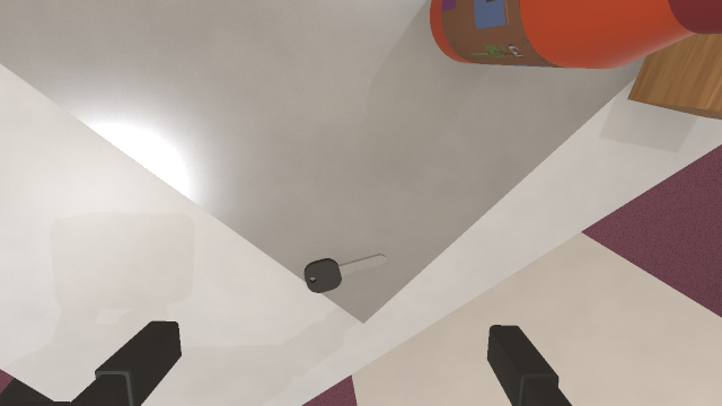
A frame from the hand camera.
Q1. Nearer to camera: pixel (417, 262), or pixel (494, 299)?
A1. Pixel (417, 262).

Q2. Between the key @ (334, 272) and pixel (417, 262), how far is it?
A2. 0.053 metres.

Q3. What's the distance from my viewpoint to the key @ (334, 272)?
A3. 0.214 metres.

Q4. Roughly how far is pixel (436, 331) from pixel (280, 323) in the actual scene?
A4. 0.529 metres.

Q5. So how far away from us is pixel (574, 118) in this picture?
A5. 0.208 metres.

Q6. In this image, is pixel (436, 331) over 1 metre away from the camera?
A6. No.

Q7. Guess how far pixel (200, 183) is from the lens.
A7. 0.183 metres.

